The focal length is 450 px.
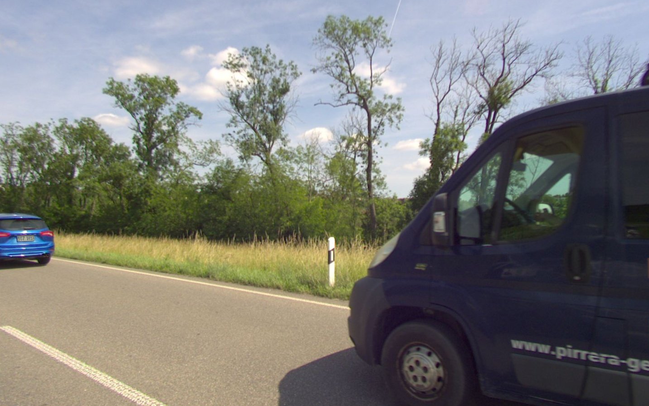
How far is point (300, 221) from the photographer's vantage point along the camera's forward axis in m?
40.8

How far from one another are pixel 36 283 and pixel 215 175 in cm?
3864

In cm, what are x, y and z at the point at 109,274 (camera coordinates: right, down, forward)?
(-525, 170, 1097)

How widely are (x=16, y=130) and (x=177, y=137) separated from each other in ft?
104

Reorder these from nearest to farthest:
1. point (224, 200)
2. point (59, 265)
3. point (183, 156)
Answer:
point (59, 265) < point (224, 200) < point (183, 156)

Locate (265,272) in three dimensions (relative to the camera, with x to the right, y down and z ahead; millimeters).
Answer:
(-1484, 1690, 11268)

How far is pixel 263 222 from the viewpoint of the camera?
48.1m

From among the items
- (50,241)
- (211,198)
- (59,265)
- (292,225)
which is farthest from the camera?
(211,198)

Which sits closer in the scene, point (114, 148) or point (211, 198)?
point (211, 198)

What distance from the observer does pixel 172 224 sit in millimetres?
55381

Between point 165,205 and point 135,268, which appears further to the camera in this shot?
point 165,205

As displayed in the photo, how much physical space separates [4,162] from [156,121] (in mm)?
31149

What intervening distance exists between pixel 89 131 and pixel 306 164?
89.2 ft

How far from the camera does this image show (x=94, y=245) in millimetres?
18224

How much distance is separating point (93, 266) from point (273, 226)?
34904mm

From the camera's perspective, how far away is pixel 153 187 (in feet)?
170

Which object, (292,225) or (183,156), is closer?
(292,225)

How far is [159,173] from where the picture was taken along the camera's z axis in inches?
2131

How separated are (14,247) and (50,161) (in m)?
60.8

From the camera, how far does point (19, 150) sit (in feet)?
202

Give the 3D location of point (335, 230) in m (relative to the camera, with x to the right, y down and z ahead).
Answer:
(1.05, 2.73, 46.14)

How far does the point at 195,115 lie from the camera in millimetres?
56434

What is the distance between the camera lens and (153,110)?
5430 centimetres
